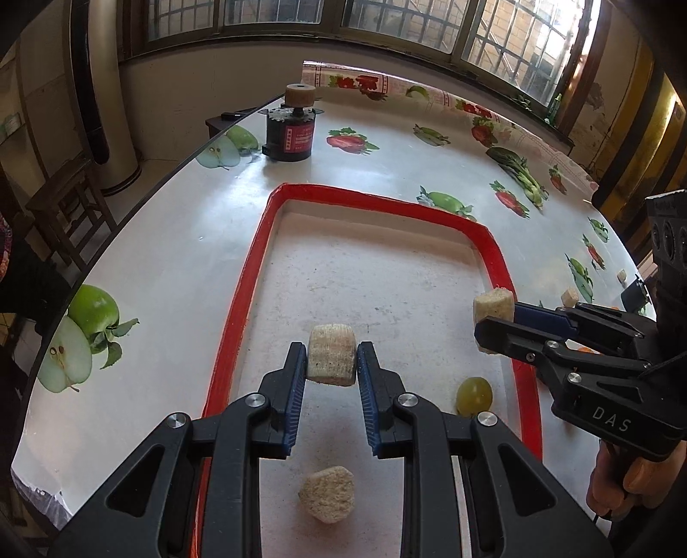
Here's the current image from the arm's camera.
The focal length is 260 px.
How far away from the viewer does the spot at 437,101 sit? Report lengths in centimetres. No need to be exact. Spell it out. thirty-nine centimetres
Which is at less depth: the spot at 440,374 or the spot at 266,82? the spot at 440,374
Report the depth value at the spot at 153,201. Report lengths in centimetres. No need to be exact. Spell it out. twenty centimetres
